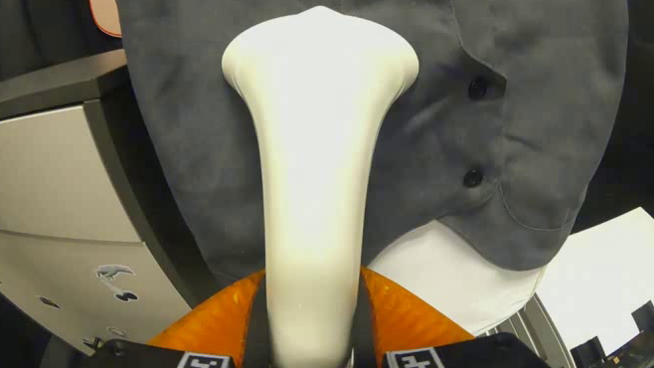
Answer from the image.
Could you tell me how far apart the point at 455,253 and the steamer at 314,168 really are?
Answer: ~22.3 centimetres
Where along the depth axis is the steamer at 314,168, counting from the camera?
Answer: Approximately 13.1 centimetres.
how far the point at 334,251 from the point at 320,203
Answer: Close to 2.2 centimetres.
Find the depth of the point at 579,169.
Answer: About 25.1 centimetres from the camera.
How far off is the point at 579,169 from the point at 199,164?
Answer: approx 34.7 centimetres
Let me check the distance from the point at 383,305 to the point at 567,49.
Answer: Roughly 28.0 centimetres in a straight line.
